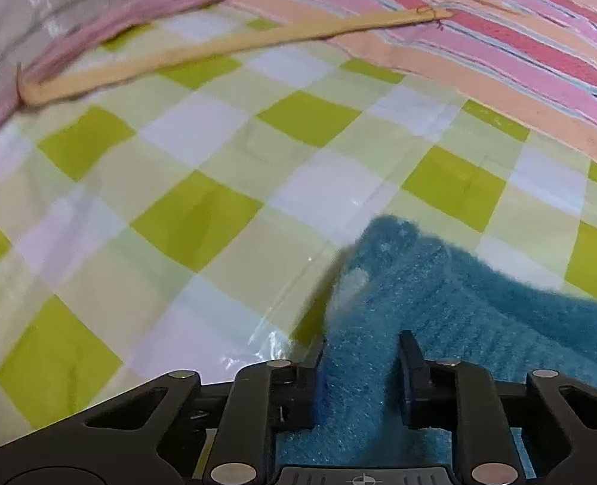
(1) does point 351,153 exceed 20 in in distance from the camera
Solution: no
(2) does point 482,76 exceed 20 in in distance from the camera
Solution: no
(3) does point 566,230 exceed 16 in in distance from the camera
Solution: no
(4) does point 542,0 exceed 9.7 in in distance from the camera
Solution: yes
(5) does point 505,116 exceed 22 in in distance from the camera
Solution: no
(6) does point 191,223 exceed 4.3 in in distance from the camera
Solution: yes
